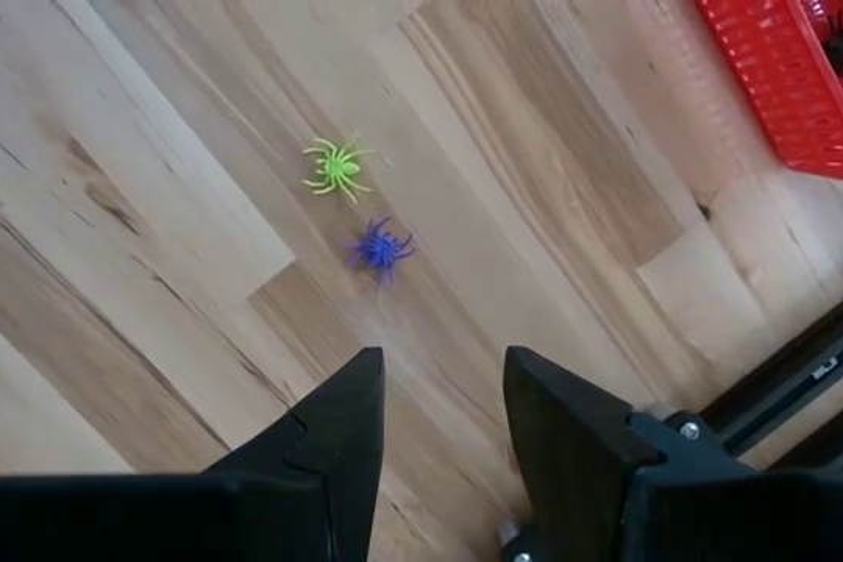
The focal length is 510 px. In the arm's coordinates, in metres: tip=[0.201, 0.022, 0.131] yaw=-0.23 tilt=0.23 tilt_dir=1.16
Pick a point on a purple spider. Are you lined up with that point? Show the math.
Purple spider: at (380, 250)
Going straight down, the gripper lands at: (412, 281)
Offset right in the picture ~ -0.017 m
Offset up in the picture ~ 0.016 m
Picture right, in the arm's axes = (cos(yaw), sin(yaw)) = (cos(-0.23), sin(-0.23)) = (0.974, -0.228)
Picture up, in the arm's axes = (-sin(yaw), cos(yaw)) = (0.228, 0.974)
Move = offset right * picture right + offset up * picture up = -0.017 * (0.974, -0.228) + 0.016 * (0.228, 0.974) = (-0.013, 0.019) m
New position = tip + move = (0.201, 0.022) + (-0.013, 0.019) = (0.188, 0.041) m
Length of the move = sqrt((-0.013)**2 + 0.019**2) = 0.023 m
Lined up (within 0.02 m)? 0.023 >= 0.02, so no
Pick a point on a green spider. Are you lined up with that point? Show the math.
Green spider: at (337, 172)
Going straight down, the gripper lands at: (412, 281)
Offset right in the picture ~ -0.037 m
Offset up in the picture ~ 0.053 m
Picture right, in the arm's axes = (cos(yaw), sin(yaw)) = (cos(-0.23), sin(-0.23)) = (0.974, -0.228)
Picture up, in the arm's axes = (-sin(yaw), cos(yaw)) = (0.228, 0.974)
Move = offset right * picture right + offset up * picture up = -0.037 * (0.974, -0.228) + 0.053 * (0.228, 0.974) = (-0.024, 0.060) m
New position = tip + move = (0.201, 0.022) + (-0.024, 0.060) = (0.177, 0.082) m
Length of the move = sqrt((-0.024)**2 + 0.060**2) = 0.065 m
Lined up (within 0.02 m)? 0.065 >= 0.02, so no
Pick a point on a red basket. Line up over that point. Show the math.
Red basket: at (826, 116)
Going straight down, the gripper lands at: (412, 281)
Offset right in the picture ~ 0.173 m
Offset up in the picture ~ 0.076 m
Picture right, in the arm's axes = (cos(yaw), sin(yaw)) = (cos(-0.23), sin(-0.23)) = (0.974, -0.228)
Picture up, in the arm's axes = (-sin(yaw), cos(yaw)) = (0.228, 0.974)
Move = offset right * picture right + offset up * picture up = 0.173 * (0.974, -0.228) + 0.076 * (0.228, 0.974) = (0.186, 0.035) m
New position = tip + move = (0.201, 0.022) + (0.186, 0.035) = (0.387, 0.057) m
Length of the move = sqrt(0.186**2 + 0.035**2) = 0.189 m
Lined up already (within 0.02 m)? 0.189 >= 0.02, so no
